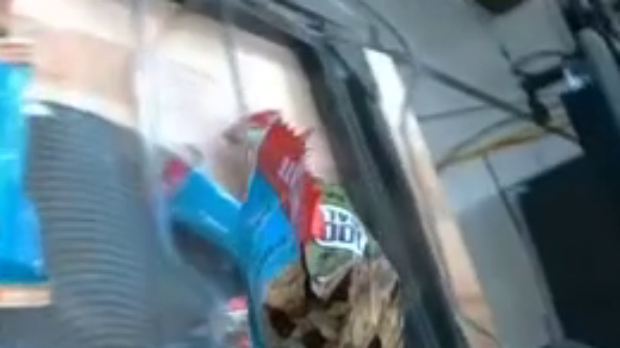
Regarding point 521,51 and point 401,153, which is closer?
point 401,153

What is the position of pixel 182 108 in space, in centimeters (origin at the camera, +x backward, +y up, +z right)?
(-47.2, 3.9, -7.8)

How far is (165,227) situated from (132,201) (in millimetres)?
23

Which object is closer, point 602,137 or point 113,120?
point 113,120

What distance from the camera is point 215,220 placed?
1.341 feet

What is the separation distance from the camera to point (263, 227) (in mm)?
106

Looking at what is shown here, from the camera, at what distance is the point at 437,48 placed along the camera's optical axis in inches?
151.91

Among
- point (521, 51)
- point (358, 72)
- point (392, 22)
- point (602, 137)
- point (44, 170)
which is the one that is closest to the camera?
point (44, 170)

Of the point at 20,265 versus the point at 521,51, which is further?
the point at 521,51

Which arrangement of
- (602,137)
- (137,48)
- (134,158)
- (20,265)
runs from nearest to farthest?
(20,265)
(134,158)
(137,48)
(602,137)

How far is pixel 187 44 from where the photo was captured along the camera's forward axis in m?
0.511

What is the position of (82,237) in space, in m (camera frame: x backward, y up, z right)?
(-0.359, -0.030, -0.108)

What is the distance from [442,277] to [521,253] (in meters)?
2.445

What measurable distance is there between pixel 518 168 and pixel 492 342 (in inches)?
108.53

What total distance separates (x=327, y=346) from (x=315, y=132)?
0.506m

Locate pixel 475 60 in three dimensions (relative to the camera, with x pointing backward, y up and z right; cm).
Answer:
(-418.8, 57.9, 85.4)

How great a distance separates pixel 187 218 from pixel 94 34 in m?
0.122

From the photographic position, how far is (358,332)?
0.095 metres

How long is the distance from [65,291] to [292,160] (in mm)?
251

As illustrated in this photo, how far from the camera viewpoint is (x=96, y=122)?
0.405 meters

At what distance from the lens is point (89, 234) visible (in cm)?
36.4

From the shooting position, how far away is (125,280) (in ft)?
1.207

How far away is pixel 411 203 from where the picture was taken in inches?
24.49
